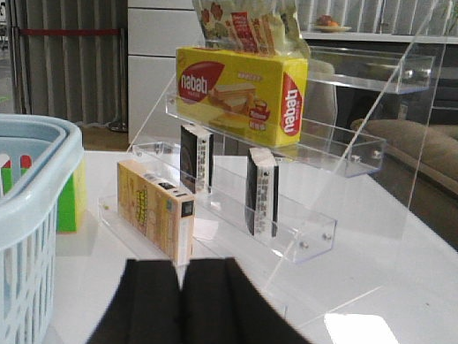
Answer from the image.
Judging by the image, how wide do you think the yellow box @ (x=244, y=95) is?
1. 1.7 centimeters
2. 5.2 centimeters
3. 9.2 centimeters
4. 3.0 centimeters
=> 3
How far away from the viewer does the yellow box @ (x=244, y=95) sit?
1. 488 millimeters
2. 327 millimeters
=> 1
